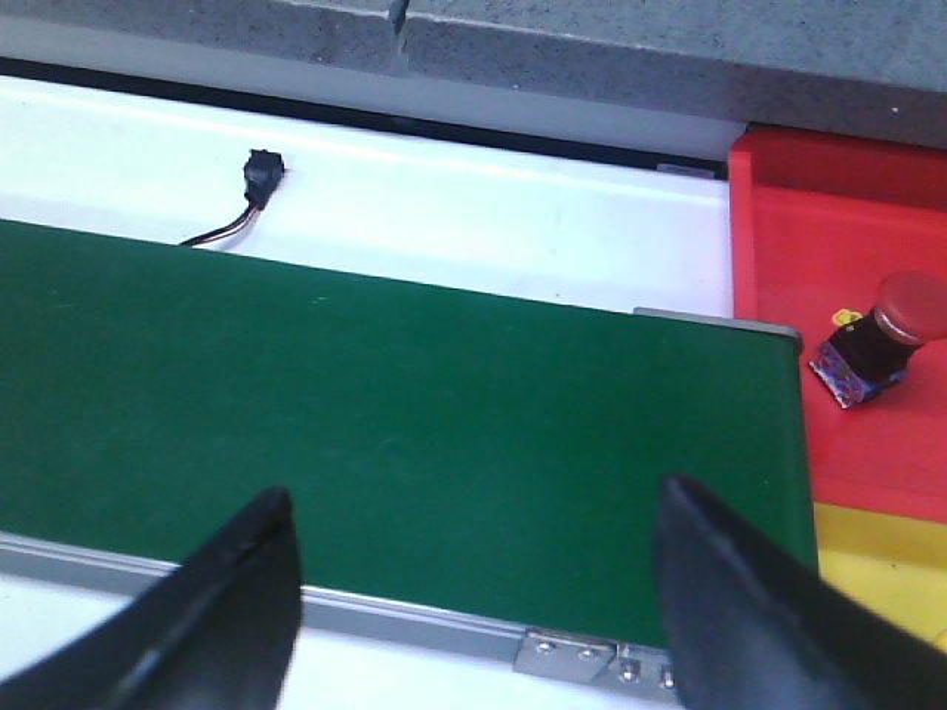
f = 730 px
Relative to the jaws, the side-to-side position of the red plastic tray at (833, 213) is 23cm to the right.
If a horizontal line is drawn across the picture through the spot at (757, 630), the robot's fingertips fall above it.
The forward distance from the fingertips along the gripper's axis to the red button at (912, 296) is 23cm.
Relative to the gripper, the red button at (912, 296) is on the right.
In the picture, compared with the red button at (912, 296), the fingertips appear lower.
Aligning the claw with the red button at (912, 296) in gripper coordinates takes 20cm to the right and 3cm down.
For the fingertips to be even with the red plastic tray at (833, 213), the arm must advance 38cm.
